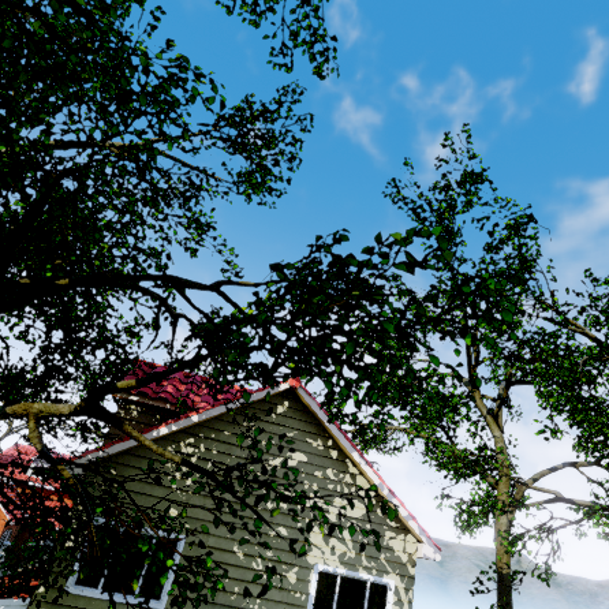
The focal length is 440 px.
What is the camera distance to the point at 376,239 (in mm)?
2698

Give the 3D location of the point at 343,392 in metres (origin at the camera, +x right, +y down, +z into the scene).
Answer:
(0.40, 0.90, 4.36)

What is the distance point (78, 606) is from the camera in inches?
346

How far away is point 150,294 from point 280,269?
7863mm

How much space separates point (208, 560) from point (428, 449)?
1778 centimetres

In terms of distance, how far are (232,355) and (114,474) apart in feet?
26.9

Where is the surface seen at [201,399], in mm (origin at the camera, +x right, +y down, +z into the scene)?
(-2671, 2530, 11545)

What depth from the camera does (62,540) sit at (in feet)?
22.4

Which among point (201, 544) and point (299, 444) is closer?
point (201, 544)

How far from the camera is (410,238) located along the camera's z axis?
9.87 feet

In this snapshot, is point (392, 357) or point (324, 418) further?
point (324, 418)

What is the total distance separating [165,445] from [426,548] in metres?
6.78

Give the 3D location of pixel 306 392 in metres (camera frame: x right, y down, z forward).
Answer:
(0.08, 2.36, 11.44)

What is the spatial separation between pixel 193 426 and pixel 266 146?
1216 centimetres

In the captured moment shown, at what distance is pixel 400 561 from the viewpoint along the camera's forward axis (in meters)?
10.3

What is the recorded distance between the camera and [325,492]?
10.7 m

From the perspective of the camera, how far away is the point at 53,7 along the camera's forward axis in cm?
585

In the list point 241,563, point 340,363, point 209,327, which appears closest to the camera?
point 209,327

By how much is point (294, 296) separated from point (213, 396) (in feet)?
20.3

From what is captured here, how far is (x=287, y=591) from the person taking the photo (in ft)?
31.5

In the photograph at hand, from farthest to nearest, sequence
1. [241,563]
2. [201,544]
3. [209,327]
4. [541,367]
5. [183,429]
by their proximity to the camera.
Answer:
[541,367] > [183,429] > [241,563] > [201,544] > [209,327]

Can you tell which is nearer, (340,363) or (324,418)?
(340,363)

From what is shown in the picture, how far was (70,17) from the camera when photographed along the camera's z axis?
24.0 feet
